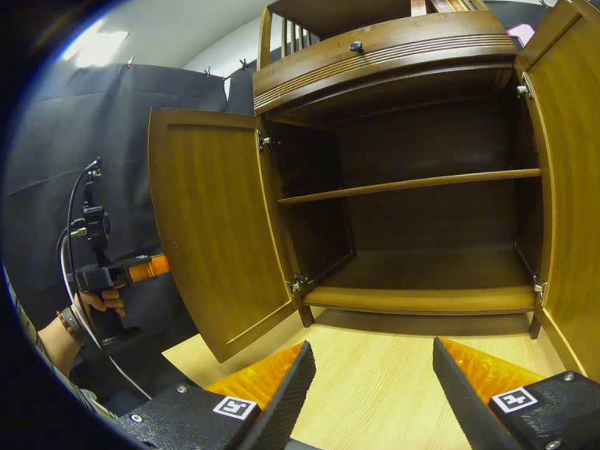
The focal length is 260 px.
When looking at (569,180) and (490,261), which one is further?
(490,261)

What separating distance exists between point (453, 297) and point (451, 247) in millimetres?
352

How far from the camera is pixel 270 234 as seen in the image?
0.62 metres

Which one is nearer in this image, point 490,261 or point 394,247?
point 490,261

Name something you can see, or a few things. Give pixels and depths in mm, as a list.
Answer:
- shoe cabinet [407, 213]: 800 mm

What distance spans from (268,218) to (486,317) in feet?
2.01

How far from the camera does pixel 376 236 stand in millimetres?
894

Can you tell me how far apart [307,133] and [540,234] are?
69.5cm

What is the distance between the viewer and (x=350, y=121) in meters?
0.81

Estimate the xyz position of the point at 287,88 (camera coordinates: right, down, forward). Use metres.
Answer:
(-0.049, -0.352, 0.502)

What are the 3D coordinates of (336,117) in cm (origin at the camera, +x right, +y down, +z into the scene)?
(9.3, -37.1, 69.4)

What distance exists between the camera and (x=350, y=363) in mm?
470

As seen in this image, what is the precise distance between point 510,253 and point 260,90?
2.833 ft

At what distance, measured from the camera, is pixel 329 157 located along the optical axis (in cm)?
82.7

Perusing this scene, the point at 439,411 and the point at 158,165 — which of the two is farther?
the point at 158,165

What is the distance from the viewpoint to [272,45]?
109.2 centimetres

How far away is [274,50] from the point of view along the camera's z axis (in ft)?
3.58

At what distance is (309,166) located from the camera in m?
0.74
